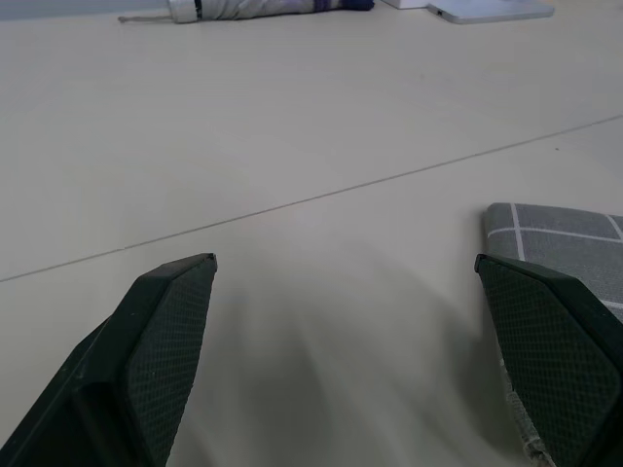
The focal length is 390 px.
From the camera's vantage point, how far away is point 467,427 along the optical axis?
0.365ft

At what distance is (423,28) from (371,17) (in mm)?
68

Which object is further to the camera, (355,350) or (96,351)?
(355,350)

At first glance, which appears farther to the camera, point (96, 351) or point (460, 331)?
point (460, 331)

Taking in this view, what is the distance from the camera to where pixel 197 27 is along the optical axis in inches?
15.98

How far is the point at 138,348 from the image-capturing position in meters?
0.061

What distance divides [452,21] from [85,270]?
1.551 ft

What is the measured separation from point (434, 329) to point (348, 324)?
0.030 meters

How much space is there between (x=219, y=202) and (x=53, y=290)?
76mm

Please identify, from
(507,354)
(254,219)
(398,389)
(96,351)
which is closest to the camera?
(96,351)

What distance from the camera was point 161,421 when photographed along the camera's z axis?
0.223 ft

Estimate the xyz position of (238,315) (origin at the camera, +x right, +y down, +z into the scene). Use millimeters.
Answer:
(-25, 28, 133)

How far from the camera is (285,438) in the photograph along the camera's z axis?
0.348ft

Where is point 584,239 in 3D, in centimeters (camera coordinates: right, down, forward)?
(11.3, 0.2, 15.8)

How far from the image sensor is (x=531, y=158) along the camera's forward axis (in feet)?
0.728

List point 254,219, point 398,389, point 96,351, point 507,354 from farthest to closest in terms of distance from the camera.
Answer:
1. point 254,219
2. point 398,389
3. point 507,354
4. point 96,351

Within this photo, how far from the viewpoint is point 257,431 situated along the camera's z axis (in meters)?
0.106

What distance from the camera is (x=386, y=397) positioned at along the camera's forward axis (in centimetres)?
11.7

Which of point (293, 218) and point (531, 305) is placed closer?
point (531, 305)

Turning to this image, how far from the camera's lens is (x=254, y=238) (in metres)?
0.164

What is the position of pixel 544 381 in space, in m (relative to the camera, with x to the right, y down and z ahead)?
(0.044, 0.028, 0.072)

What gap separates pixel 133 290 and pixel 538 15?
57.7cm
